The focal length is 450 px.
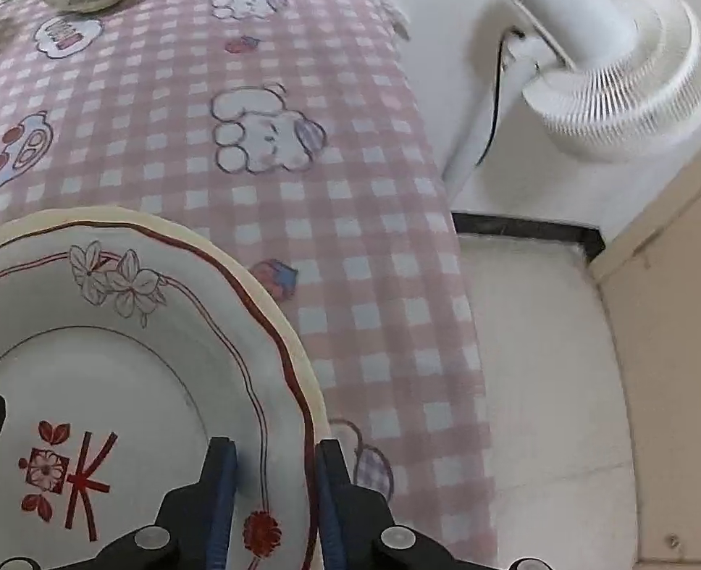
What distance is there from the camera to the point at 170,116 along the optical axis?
24.3 centimetres

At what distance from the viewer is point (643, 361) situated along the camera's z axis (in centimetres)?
98.0

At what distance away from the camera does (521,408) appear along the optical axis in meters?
0.98

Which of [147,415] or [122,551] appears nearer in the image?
[122,551]

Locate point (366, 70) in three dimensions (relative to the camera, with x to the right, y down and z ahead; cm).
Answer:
(1.6, -14.9, 28.6)

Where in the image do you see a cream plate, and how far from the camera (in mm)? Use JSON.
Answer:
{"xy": [0, 235], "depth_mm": 115}

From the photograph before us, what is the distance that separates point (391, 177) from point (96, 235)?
0.16m

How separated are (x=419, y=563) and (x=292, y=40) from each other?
0.33 meters

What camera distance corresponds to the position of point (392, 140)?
25.5 cm

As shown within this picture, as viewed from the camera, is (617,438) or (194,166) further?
(617,438)

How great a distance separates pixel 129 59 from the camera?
26.9 centimetres

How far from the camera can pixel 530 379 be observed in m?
1.02

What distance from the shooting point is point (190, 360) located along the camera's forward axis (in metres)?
0.12

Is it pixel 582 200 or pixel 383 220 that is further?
pixel 582 200

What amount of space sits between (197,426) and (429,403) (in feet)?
0.34

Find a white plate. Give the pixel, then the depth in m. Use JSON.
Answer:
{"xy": [101, 379], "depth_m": 0.124}

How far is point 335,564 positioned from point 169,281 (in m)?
0.09

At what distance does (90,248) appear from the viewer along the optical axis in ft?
0.40

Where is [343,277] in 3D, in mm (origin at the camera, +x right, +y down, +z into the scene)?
(-3, -4, 207)
